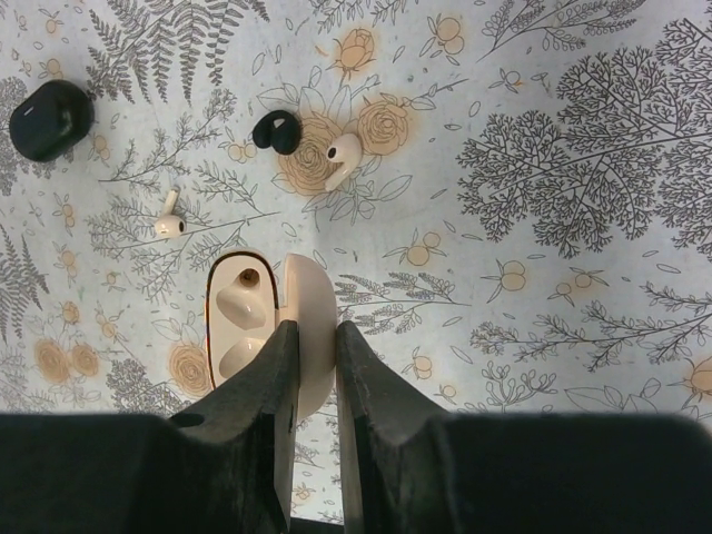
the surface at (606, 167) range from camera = 21.5 cm
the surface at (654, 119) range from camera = 20.5 cm
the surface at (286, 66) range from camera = 25.1 cm
